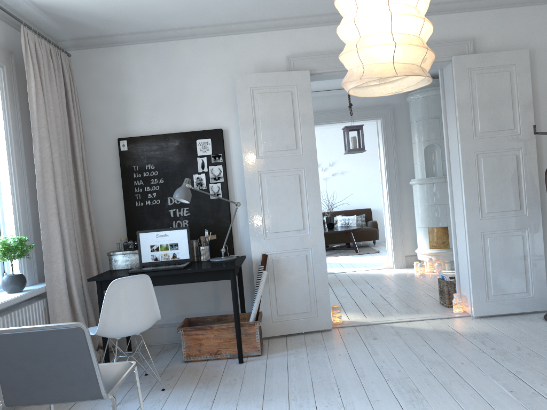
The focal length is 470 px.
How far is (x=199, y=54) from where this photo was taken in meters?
4.30

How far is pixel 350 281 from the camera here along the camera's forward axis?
6.63 m

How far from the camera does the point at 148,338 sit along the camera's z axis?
172 inches

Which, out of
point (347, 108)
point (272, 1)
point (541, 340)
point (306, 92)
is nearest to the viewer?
point (541, 340)

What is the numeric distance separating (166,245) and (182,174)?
696mm

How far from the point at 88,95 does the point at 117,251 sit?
57.6 inches

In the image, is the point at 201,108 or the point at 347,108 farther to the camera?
the point at 347,108

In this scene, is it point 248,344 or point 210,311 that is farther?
point 210,311

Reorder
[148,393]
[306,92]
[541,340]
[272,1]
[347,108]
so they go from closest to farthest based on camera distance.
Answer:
1. [148,393]
2. [541,340]
3. [272,1]
4. [306,92]
5. [347,108]

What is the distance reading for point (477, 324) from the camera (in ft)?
13.3

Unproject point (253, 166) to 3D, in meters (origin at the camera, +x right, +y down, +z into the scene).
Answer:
(-0.18, -0.41, 4.16)

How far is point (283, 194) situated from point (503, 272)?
209cm

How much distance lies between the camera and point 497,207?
4210mm

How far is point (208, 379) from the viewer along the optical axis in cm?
335

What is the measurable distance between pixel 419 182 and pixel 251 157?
138 inches

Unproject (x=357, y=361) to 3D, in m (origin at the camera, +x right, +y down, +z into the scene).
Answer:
(0.61, 1.08, 3.46)

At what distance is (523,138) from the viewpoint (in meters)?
4.19

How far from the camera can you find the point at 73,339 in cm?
196

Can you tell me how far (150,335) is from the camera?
4362mm

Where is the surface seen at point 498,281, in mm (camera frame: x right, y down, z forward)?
(2011, 602, 4231)

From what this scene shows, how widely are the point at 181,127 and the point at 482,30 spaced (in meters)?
2.85

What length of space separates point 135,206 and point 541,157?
369 cm

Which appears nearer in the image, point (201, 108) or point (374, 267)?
point (201, 108)
